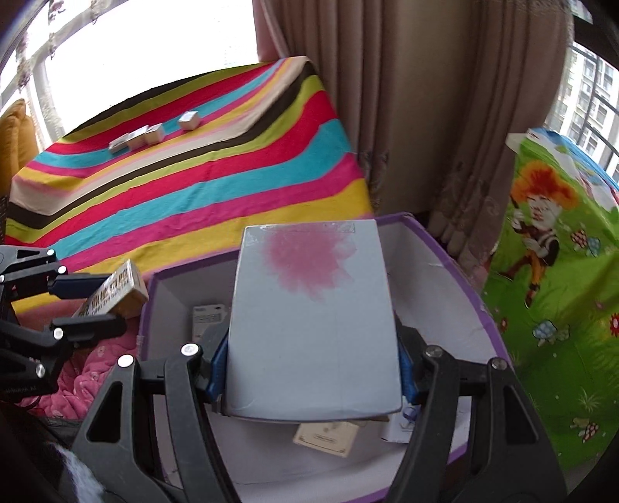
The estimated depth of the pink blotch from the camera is 0.124 meters.
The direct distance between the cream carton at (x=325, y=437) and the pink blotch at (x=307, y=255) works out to 0.148 meters.
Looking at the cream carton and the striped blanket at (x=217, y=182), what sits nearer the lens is the cream carton.
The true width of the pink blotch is 0.040 meters.
